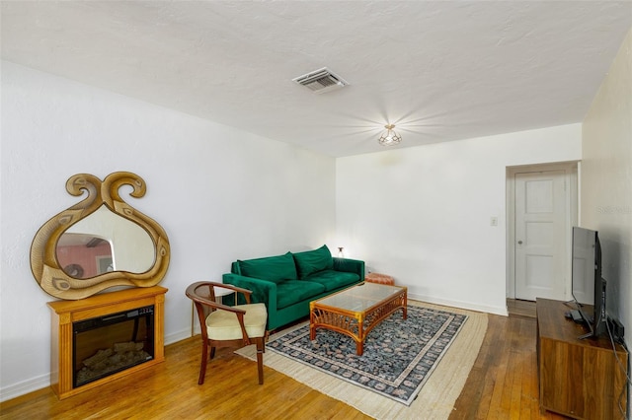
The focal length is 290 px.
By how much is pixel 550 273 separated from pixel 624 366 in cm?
302

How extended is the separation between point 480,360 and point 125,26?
388 cm

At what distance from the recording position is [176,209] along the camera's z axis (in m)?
3.16

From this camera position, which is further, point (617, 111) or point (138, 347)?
point (138, 347)

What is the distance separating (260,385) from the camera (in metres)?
2.32

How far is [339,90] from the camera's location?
2.62m

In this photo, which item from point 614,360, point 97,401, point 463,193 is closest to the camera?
point 614,360

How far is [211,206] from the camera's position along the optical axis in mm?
3496

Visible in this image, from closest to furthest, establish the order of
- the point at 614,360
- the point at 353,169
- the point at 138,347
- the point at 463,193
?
the point at 614,360 → the point at 138,347 → the point at 463,193 → the point at 353,169

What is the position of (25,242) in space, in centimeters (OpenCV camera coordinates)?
(-227, 25, 222)

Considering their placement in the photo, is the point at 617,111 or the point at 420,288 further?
the point at 420,288

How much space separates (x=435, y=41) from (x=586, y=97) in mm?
2000

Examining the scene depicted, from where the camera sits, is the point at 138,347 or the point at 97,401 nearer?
the point at 97,401

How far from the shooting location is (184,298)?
320 centimetres

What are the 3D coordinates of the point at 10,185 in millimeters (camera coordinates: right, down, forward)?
(-2324, -184, 2170)

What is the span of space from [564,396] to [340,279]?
266 centimetres

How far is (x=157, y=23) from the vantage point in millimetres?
1721

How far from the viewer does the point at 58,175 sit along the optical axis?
238 centimetres

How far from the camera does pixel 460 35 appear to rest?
71.0 inches

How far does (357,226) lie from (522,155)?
2.73 m

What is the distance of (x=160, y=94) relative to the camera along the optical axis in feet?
8.95

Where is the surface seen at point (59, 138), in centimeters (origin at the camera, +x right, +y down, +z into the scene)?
(-215, -60, 240)

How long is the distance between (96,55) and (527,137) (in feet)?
15.6
